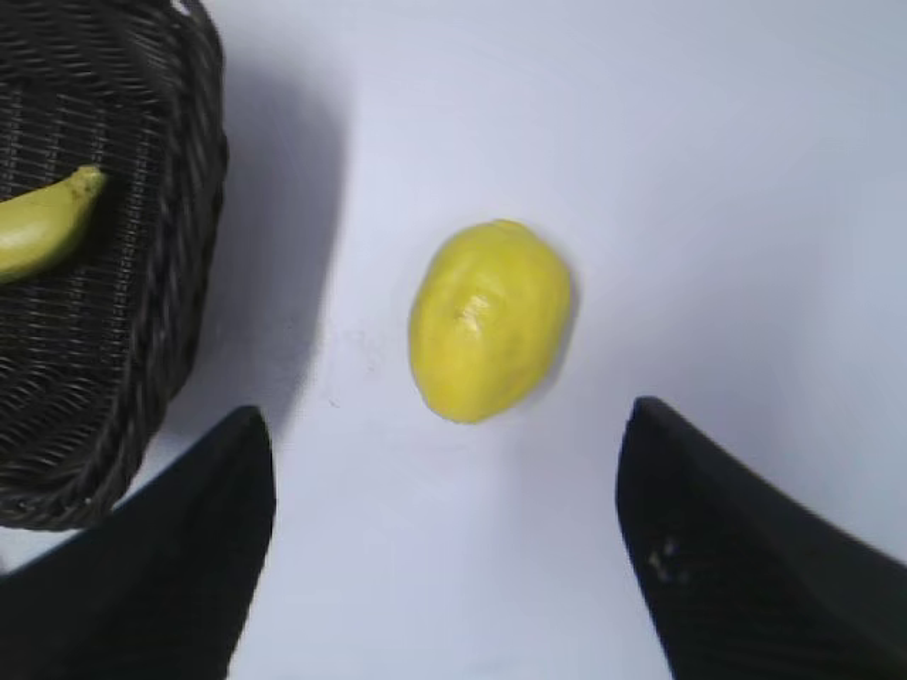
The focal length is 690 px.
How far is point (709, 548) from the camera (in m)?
0.086
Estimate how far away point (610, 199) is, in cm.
30.7
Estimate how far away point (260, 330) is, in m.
0.340
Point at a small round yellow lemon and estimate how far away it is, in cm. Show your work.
Pixel: (489, 320)
Endpoints: (442, 417), (534, 233)
Span in pixels = √((534 - 442)² + (417 - 233)²) = 206 px
Physical span ≈ 8.3 cm
Distance from the camera = focal length × physical span / span in pixels = 690 × 8.3 / 206 = 27.8 cm
